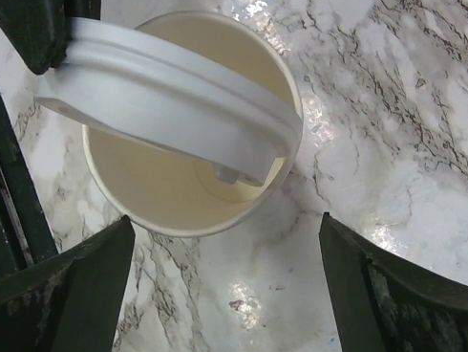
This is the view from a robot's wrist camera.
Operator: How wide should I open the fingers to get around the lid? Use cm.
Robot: 2.3 centimeters
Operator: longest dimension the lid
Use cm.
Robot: 6.7 centimeters
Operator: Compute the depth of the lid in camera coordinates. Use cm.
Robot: 8.6 centimeters
